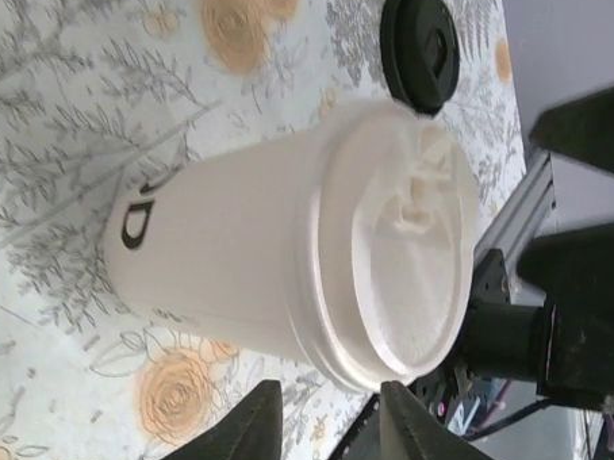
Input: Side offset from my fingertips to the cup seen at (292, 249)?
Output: 1.0cm left
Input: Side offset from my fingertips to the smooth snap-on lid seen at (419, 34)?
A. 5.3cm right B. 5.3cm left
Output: A. 5.3cm right
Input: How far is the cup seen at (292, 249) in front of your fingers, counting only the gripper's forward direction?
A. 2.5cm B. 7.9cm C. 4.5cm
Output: A. 2.5cm
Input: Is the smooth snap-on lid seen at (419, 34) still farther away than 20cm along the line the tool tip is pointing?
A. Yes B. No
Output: A. Yes
